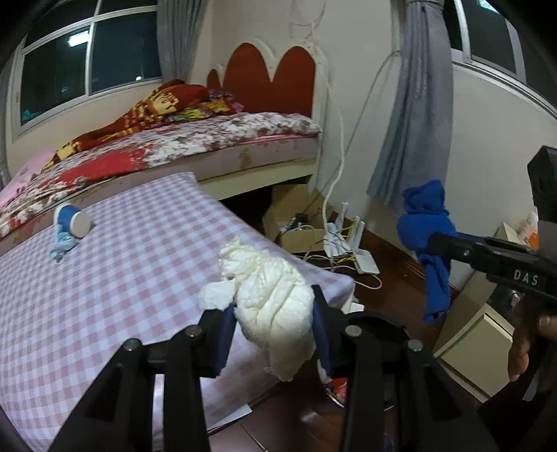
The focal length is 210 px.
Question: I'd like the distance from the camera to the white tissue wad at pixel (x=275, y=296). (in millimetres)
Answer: Roughly 95 mm

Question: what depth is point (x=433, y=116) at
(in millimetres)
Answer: Roughly 422 mm

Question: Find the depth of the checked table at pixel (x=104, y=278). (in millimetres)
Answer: Roughly 232 mm

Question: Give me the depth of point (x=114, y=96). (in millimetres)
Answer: Roughly 1166 mm

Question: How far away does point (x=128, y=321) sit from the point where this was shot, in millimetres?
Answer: Roughly 185 mm

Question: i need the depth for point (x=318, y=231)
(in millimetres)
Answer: Roughly 908 mm

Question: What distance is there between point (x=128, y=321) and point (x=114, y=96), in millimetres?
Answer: Roughly 2056 mm

